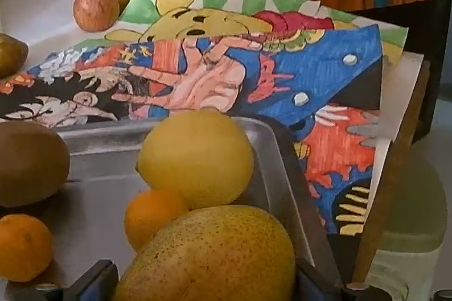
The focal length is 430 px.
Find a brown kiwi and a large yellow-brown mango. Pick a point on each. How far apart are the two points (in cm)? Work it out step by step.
Brown kiwi: at (19, 162), depth ≈ 22.6 cm
Large yellow-brown mango: at (205, 296), depth ≈ 10.4 cm
Gap in the image plane ≈ 11.0 cm
Depth gap = 22.6 − 10.4 = 12.2 cm
Straight-line distance = √(gap in the image plane² + depth gap²) = √(11.0² + 12.2²) = 16.4 cm
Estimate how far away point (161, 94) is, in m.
0.360
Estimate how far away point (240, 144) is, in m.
0.216
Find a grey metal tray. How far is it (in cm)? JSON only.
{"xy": [85, 221], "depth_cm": 23.6}
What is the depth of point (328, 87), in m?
0.302
